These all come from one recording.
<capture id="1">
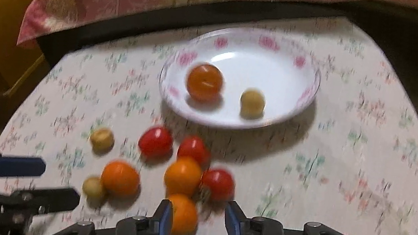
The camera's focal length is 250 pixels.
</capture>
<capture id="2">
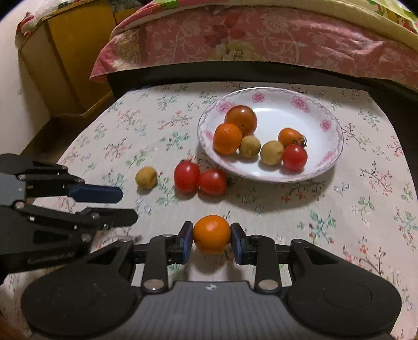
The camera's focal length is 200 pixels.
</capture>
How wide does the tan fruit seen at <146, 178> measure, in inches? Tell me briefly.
The width across the tan fruit seen at <146, 178> works out to 1.1 inches.
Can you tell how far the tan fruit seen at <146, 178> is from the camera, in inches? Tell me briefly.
The range from the camera to the tan fruit seen at <146, 178> is 8.8 inches.
